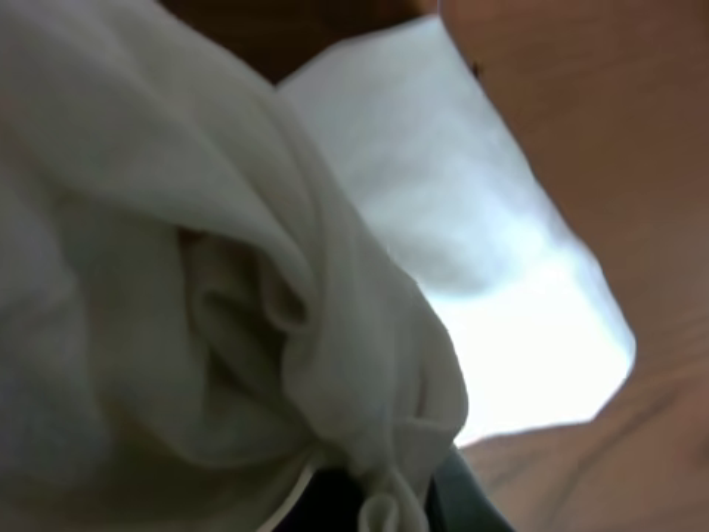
Prompt: what depth is point (672,356) at
(Unit: millimetres) Leave out the unit.
Response: 213

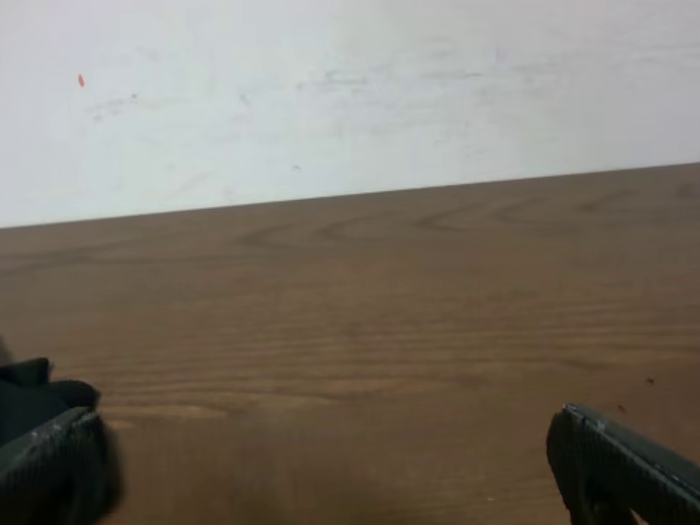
Prompt: what depth is the white wall near (298,88) at
(Unit: millimetres) Leave out the unit.
Response: 540

